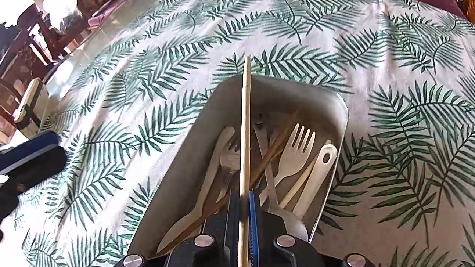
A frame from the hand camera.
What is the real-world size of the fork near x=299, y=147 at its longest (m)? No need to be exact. 0.05 m.
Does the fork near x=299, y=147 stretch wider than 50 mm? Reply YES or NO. NO.
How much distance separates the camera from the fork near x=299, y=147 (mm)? 204 mm, roughly.
